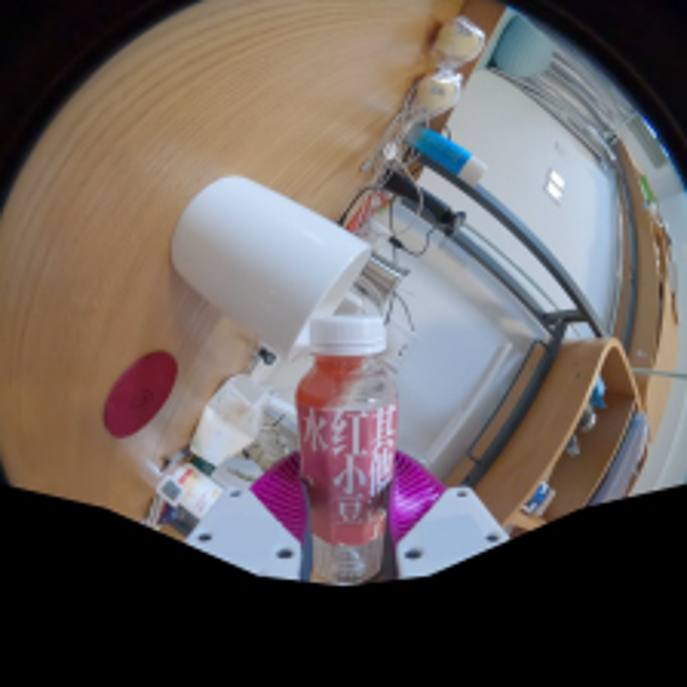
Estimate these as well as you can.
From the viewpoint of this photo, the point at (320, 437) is 10.3 cm away.
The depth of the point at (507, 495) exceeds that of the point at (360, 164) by 9.3 cm.
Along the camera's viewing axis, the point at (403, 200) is 52.6 cm out.
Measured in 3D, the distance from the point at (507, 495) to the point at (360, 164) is 56.4 cm.
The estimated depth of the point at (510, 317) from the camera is 56.9 cm.
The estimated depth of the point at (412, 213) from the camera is 54.9 cm.
